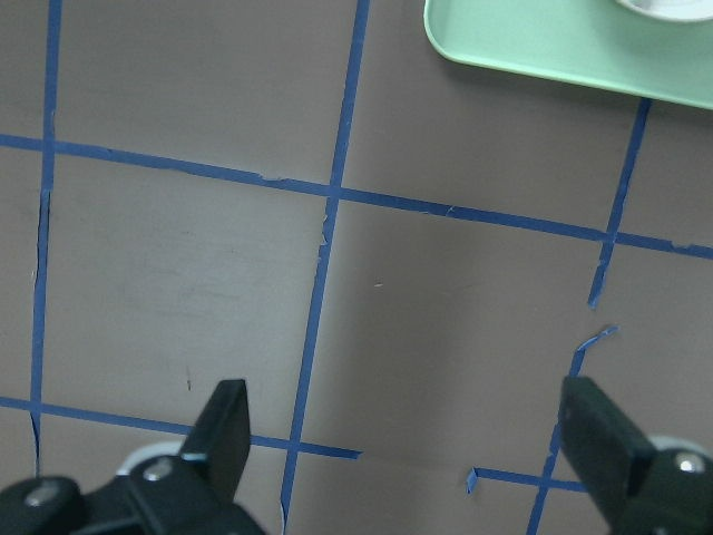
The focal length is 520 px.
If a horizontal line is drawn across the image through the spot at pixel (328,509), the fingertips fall above it.
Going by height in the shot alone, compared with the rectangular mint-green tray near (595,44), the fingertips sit lower.
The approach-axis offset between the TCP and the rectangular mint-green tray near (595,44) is 291 mm.
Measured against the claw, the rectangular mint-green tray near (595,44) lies right.
